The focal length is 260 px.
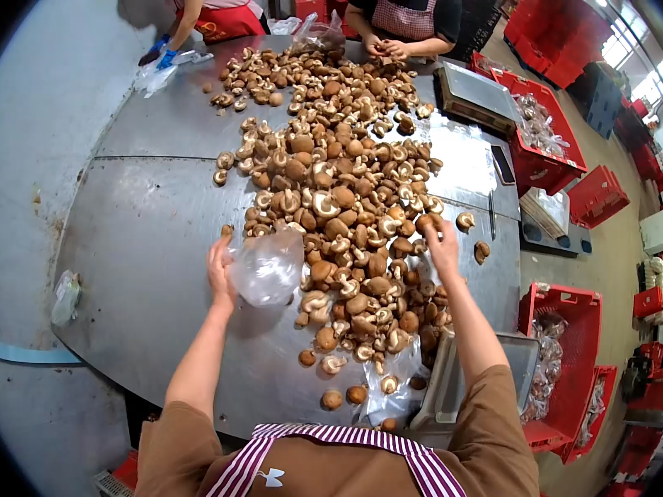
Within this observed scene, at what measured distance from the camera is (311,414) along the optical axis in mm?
564

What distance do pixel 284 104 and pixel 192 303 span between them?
71.0 cm

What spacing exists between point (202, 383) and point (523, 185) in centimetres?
144.4

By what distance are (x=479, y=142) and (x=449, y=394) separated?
0.85m

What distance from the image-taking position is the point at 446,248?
19.91 inches

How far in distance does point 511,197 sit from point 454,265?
1.706ft

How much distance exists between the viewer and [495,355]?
1.146 ft

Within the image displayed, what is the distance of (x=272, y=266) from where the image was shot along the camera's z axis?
1.503 ft

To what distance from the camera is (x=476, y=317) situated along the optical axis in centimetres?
41.1

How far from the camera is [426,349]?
0.58m

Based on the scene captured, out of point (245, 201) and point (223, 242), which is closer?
point (223, 242)

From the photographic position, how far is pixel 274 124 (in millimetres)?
763

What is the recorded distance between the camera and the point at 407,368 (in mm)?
543

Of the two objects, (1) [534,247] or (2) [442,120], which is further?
(1) [534,247]

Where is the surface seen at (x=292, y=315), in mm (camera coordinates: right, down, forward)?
(-98, 167, 617)

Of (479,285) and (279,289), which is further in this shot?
(479,285)

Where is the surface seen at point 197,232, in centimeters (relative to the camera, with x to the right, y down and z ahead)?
(-38.3, -4.4, 65.7)

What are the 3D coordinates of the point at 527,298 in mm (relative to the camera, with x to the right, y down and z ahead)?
(660, 170, 660)

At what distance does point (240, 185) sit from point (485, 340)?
721 mm

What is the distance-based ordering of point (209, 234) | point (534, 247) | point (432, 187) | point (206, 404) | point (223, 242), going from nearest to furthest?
point (206, 404)
point (223, 242)
point (209, 234)
point (432, 187)
point (534, 247)

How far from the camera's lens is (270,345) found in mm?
600

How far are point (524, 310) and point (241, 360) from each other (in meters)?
0.89

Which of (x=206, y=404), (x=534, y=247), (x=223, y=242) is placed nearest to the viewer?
(x=206, y=404)
